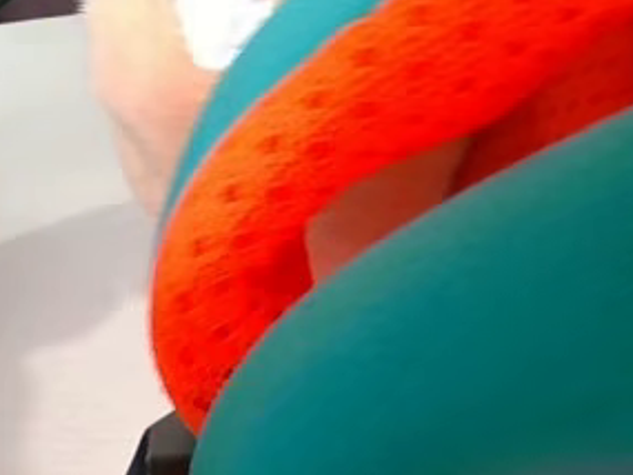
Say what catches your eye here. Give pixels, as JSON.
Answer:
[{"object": "teal strap", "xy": [549, 413]}]

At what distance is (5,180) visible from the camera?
18.34 inches

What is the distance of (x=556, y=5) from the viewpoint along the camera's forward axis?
5.8 centimetres

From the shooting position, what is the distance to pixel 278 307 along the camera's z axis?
64 mm

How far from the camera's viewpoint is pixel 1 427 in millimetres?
331

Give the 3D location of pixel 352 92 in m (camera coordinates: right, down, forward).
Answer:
(0.002, -0.009, 0.058)

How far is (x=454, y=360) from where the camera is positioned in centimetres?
5.1

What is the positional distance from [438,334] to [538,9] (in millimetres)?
22

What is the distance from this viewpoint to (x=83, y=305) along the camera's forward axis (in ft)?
1.267

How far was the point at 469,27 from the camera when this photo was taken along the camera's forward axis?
0.189ft

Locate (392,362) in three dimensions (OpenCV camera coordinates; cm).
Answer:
(0.4, 0.7, 5.1)

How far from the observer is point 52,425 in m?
0.332
